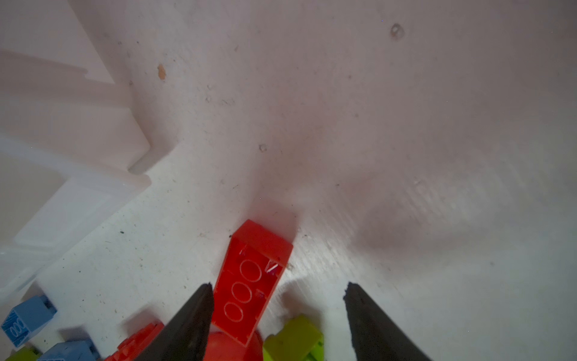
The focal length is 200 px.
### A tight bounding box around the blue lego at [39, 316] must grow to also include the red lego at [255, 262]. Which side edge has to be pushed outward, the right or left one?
right

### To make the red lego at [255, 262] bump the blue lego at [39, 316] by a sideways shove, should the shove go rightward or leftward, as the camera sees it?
leftward

